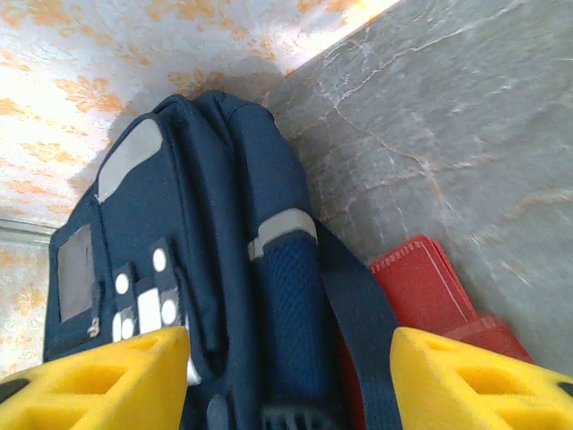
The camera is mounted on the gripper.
- gap fingertips the red folder located at (421, 287): 3 in
